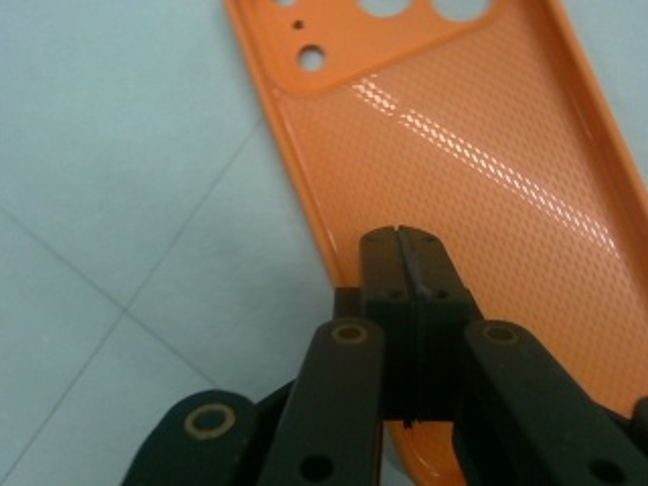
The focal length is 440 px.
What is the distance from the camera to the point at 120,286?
130 millimetres

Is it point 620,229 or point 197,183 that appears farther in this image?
point 197,183

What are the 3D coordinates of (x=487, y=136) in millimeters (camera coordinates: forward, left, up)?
(113, -43, 28)

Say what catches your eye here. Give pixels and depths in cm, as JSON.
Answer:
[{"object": "phone case", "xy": [493, 173], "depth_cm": 11.2}]

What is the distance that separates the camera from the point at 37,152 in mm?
138

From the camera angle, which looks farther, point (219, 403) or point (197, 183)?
point (197, 183)

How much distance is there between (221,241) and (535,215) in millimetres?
85

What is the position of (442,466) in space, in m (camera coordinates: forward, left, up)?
(0.093, -0.026, -0.049)

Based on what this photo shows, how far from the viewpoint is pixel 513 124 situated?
11.2 centimetres

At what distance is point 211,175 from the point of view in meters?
0.13

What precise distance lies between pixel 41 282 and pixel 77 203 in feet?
0.08

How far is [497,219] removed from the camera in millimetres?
111

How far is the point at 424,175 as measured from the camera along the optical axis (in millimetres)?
116

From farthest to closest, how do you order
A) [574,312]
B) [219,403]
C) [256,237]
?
[256,237] > [574,312] > [219,403]

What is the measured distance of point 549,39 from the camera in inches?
4.39

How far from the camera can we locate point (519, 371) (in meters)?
0.06

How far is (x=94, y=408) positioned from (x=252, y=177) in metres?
0.08

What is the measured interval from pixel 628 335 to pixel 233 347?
0.10 meters
